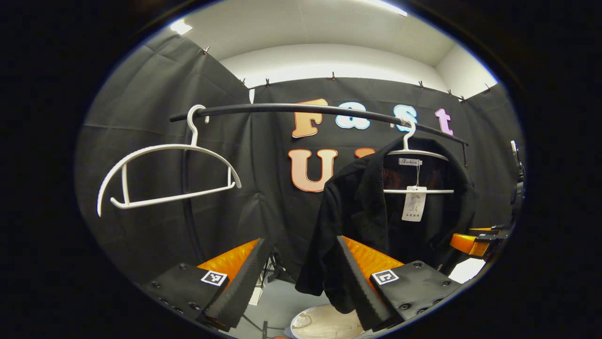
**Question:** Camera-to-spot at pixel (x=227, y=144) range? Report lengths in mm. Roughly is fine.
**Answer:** around 802 mm

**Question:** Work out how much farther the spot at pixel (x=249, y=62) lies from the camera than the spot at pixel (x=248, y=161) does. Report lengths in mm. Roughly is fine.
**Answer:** around 221 mm

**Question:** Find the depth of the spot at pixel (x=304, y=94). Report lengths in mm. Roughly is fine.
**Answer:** around 1056 mm

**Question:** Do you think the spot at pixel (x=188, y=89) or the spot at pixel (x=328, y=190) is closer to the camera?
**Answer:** the spot at pixel (x=328, y=190)

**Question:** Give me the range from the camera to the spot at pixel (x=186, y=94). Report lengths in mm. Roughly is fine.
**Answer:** around 500 mm

